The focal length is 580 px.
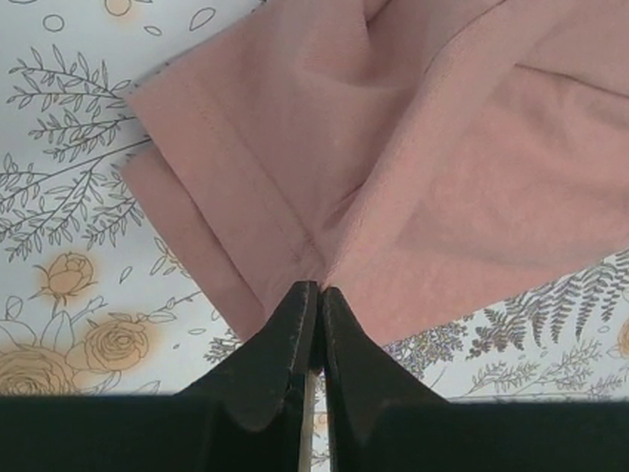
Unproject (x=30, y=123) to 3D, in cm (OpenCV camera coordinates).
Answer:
(-10.1, -4.0, 20.6)

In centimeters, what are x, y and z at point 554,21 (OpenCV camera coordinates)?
(9.6, -8.6, 22.9)

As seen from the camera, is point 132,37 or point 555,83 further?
point 555,83

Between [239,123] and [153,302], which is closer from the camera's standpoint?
[239,123]

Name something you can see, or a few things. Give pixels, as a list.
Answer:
- pink cloth (483, 119)

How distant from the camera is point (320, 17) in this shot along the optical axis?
19.5 cm

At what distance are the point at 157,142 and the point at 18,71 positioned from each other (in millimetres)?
54

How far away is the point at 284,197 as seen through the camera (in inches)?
8.53

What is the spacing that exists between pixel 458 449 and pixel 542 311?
333mm

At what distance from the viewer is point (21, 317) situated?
0.234 m

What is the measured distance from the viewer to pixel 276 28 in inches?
7.75

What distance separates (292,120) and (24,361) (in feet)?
0.495

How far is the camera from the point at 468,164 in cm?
25.2

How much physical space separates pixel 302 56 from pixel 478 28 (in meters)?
0.067

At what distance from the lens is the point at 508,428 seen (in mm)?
32

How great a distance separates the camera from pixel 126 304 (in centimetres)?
24.7

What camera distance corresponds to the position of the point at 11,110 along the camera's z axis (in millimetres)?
203

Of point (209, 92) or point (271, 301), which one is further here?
point (271, 301)
